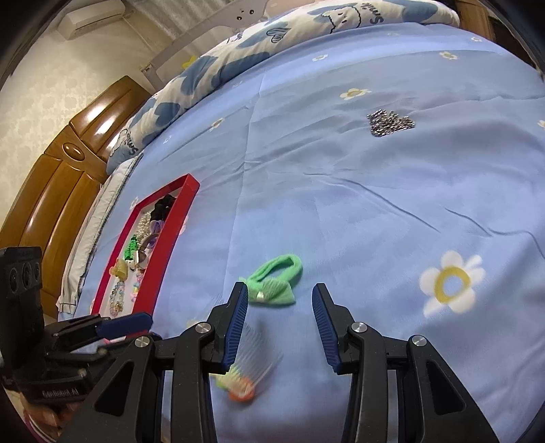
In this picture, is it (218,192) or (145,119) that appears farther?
(145,119)

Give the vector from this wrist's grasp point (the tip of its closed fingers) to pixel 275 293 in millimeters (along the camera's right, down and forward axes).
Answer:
(-2, 6, 16)

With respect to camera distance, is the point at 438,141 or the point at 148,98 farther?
the point at 148,98

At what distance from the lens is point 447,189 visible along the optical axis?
0.409 feet

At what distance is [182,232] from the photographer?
0.901ft

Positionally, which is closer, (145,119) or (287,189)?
(287,189)

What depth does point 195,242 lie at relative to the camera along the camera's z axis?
0.247 metres

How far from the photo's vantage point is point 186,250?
246 mm

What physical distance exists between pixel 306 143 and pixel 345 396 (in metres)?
0.257

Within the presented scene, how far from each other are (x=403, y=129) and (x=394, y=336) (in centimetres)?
20.7

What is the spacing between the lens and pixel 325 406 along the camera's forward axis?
0.093 meters

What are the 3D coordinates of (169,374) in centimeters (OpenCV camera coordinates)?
(-10.8, 14.0, 15.5)

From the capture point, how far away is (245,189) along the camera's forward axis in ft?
0.823

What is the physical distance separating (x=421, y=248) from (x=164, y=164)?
1.980 feet

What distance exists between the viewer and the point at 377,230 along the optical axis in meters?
0.143

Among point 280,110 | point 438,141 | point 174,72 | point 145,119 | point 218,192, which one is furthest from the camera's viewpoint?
point 174,72

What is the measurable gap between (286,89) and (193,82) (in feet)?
2.014

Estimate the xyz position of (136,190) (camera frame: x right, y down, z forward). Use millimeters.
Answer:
(-446, -139, 550)

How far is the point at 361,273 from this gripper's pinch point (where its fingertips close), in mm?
57

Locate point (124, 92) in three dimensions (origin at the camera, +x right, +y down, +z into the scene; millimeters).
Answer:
(-1220, -1138, 1049)

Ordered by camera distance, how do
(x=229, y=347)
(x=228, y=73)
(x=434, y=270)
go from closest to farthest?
(x=229, y=347) < (x=434, y=270) < (x=228, y=73)

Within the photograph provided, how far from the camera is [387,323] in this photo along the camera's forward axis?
0.106 m

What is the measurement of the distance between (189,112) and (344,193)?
861mm

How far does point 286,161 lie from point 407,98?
7.73 inches

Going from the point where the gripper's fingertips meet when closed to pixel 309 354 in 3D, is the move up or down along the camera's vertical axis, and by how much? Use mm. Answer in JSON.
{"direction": "down", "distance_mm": 42}

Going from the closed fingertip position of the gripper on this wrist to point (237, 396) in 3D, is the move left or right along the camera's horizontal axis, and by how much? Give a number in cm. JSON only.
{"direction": "left", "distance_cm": 2.8}

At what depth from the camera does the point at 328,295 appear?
10.4 centimetres
